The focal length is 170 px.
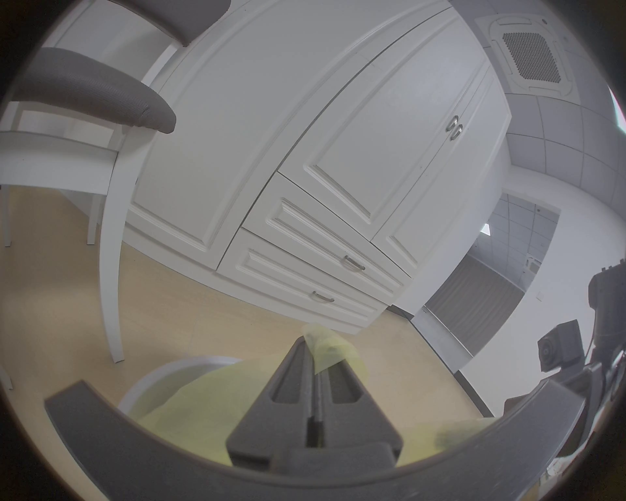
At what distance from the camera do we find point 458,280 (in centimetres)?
520.4

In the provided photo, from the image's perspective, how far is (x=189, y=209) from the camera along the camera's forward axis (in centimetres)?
39.6

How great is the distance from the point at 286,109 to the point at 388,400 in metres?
1.107

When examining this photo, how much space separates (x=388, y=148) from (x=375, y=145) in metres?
0.049

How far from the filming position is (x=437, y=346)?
190.4cm

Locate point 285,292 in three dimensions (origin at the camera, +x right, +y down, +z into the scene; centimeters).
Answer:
(-9.9, 15.1, 60.8)

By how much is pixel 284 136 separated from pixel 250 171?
0.125m

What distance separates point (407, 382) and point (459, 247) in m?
1.784

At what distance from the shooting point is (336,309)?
72.4cm

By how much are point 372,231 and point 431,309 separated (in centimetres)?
712.8

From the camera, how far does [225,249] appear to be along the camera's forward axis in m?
0.476

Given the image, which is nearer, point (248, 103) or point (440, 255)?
point (248, 103)

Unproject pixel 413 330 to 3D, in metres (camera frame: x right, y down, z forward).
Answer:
(1.289, 1.006, 1.840)

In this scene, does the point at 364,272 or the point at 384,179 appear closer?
the point at 384,179

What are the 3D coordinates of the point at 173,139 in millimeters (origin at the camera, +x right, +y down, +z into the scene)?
(-353, -284, 301)

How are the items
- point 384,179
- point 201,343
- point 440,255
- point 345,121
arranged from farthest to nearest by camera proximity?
point 440,255
point 384,179
point 345,121
point 201,343

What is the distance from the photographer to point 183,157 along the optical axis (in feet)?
1.088

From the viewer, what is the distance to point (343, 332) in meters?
0.842

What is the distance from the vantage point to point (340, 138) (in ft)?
1.352

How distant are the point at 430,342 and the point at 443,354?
0.315 metres

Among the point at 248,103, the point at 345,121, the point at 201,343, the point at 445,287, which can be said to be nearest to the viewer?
the point at 248,103

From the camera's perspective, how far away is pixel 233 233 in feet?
1.515

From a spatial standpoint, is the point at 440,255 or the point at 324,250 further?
the point at 440,255
